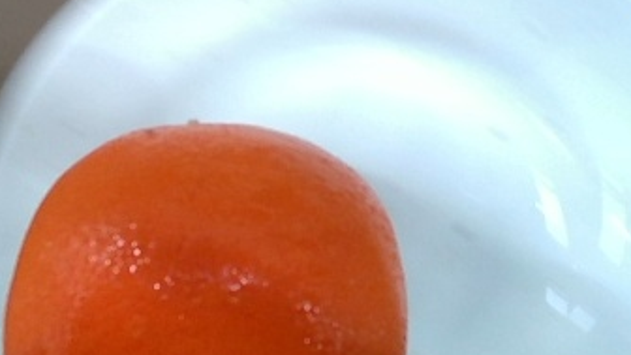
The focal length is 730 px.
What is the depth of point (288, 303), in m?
0.115
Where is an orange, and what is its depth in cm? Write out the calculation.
Position in the image: (205, 344)
Endpoints: (6, 317), (405, 344)
Apparent size = sqrt((405 - 6)^2 + (344 - 317)^2) = 400 px
True size ≈ 6.8 cm
Depth = focal length * true size / apparent size = 730 * 6.8 / 400 = 12.4 cm
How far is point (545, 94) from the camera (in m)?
0.203
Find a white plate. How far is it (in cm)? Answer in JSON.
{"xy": [539, 136], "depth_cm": 20.8}
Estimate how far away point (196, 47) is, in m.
0.198
